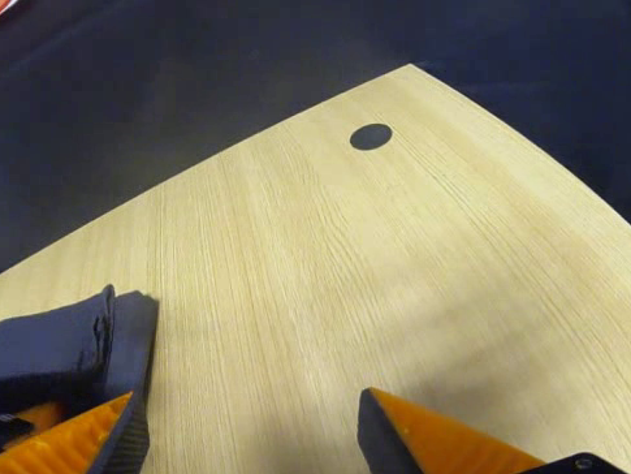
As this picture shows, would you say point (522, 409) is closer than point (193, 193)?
Yes

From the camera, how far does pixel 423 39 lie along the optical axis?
546mm

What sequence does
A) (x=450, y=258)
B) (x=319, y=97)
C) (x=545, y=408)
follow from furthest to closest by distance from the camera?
(x=319, y=97) → (x=450, y=258) → (x=545, y=408)

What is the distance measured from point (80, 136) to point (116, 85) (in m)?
0.108

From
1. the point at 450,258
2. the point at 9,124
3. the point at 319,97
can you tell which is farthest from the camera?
the point at 319,97

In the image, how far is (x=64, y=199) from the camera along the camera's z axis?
1.953 ft

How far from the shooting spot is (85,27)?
1.267ft

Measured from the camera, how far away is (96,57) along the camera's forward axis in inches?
16.75

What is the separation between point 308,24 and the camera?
1.596ft

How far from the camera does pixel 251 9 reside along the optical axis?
17.57 inches

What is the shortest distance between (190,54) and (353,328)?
0.420 m

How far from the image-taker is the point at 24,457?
0.274 ft

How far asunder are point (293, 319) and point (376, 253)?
10.3 centimetres

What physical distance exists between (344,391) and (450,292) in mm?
123

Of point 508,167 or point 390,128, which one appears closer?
point 508,167

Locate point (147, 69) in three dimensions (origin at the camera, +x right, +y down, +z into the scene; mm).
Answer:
(-209, -247, 467)

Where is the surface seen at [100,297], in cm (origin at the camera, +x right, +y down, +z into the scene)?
(-24.1, 8.1, 42.5)

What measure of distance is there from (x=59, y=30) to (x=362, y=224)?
44.1 cm

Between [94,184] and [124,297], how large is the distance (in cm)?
27.2

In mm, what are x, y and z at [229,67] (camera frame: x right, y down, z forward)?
(-107, -257, 505)

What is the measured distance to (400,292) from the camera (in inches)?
13.69

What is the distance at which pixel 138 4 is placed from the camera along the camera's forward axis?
0.390m

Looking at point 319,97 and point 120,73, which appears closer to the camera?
point 120,73
